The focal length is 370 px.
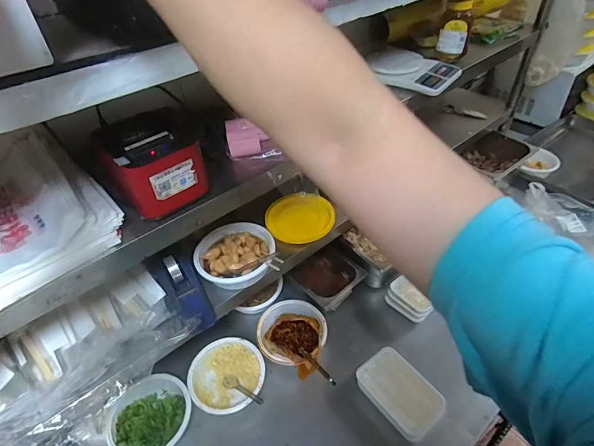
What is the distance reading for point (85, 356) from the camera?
611 mm

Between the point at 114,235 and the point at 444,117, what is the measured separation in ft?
3.822

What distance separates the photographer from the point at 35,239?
0.526 meters

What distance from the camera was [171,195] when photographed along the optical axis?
56.5 cm

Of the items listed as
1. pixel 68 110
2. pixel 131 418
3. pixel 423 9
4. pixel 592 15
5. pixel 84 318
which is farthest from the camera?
pixel 592 15

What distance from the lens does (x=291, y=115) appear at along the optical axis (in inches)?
9.21

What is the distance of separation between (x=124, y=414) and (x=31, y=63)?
2.436ft

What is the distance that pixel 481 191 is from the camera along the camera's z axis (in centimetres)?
20.8

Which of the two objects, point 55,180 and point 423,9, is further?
point 423,9

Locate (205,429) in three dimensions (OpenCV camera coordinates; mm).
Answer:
(-198, 444, 791)

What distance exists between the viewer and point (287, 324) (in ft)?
3.047

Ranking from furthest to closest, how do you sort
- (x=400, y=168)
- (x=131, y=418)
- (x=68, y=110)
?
(x=131, y=418)
(x=68, y=110)
(x=400, y=168)

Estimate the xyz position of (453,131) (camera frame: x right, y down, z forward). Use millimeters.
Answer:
(551, -322, 1296)

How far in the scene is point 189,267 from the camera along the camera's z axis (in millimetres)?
748

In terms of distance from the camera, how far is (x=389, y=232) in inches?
8.60

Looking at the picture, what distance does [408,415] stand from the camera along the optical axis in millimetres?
775

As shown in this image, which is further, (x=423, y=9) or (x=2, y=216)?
(x=423, y=9)

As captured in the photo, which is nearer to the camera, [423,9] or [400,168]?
[400,168]

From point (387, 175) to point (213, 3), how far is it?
14.5cm

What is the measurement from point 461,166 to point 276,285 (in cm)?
85.7

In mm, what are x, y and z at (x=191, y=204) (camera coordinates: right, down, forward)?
(-173, -30, 600)

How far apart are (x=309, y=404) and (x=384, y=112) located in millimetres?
760

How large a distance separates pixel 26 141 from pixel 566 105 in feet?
6.177
